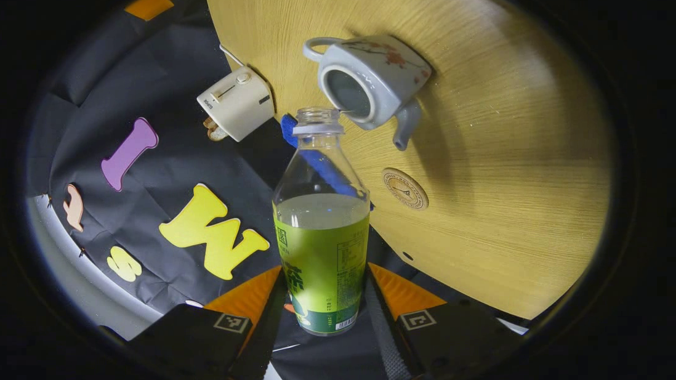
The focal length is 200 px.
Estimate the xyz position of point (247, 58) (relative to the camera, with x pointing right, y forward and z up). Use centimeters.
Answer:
(-22.5, 35.9, 38.6)

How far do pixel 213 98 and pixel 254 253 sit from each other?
549 mm

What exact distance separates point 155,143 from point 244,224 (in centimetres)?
44.1

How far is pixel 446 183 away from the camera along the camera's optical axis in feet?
0.794

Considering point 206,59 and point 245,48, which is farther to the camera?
point 206,59

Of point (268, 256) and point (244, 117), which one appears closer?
point (244, 117)

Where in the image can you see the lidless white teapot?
[380,77]

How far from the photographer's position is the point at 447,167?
0.217m

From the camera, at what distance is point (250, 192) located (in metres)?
0.552

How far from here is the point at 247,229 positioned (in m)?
0.570

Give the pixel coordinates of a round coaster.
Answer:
(405, 189)

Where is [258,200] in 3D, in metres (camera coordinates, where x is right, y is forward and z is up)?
(-0.240, 0.564, -0.037)

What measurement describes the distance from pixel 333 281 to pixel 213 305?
70mm

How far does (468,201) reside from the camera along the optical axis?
23.1cm

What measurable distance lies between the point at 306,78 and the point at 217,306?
0.378 meters

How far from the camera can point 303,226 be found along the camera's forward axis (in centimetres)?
9.5

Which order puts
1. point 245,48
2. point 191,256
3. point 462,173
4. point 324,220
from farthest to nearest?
point 191,256, point 245,48, point 462,173, point 324,220

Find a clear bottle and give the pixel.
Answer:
(322,250)

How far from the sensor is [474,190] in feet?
0.677

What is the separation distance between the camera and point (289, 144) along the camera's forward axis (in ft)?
1.881
